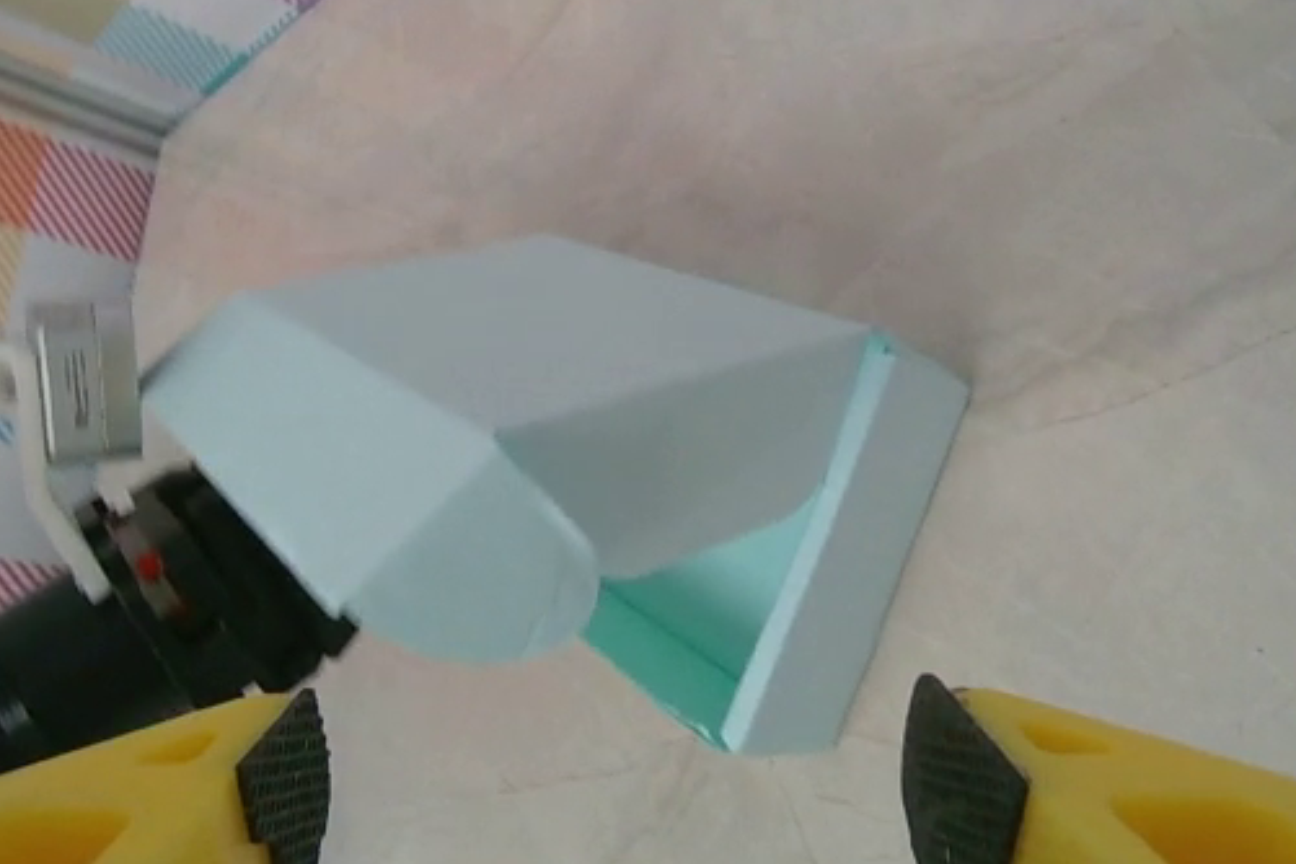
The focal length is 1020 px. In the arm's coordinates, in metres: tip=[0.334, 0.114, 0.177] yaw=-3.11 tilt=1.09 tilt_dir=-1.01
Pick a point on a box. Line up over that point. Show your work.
Box: pixel (560, 422)
Where the gripper would land: (1206, 767)
Offset right in the picture ≈ -0.057 m
Offset up in the picture ≈ 0.058 m
Picture right, in the arm's axes = (cos(yaw), sin(yaw)) = (cos(-3.11), sin(-3.11)) = (-1.000, -0.032)
Picture up, in the arm's axes = (-sin(yaw), cos(yaw)) = (0.032, -1.000)
Move = offset right * picture right + offset up * picture up = -0.057 * (-1.000, -0.032) + 0.058 * (0.032, -1.000) = (0.059, -0.056) m
Goal = tip + move = (0.334, 0.114) + (0.059, -0.056) = (0.393, 0.058) m
Distance to move = sqrt(0.059^2 + (-0.056)^2) = 0.081 m
Lined up before moving (within 0.02 m)? 0.081 >= 0.02, so no
